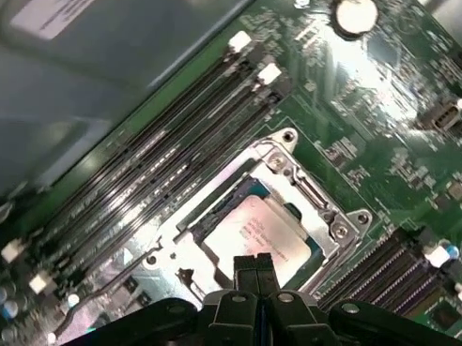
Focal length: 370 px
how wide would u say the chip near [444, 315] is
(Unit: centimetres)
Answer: Approximately 1 centimeter.
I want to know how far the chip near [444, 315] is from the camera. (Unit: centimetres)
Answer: Approximately 17 centimeters.
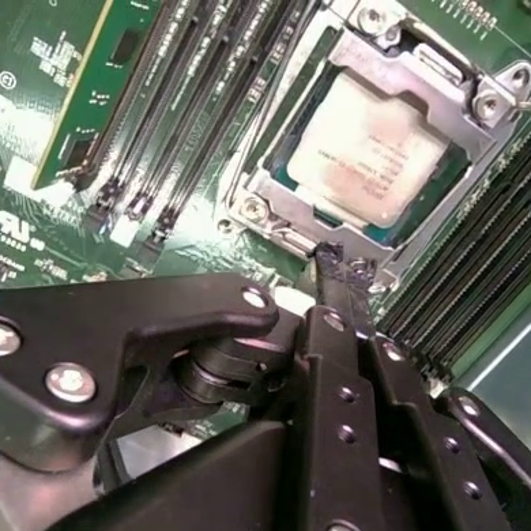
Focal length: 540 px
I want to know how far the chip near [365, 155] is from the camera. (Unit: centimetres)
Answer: Approximately 18 centimeters.
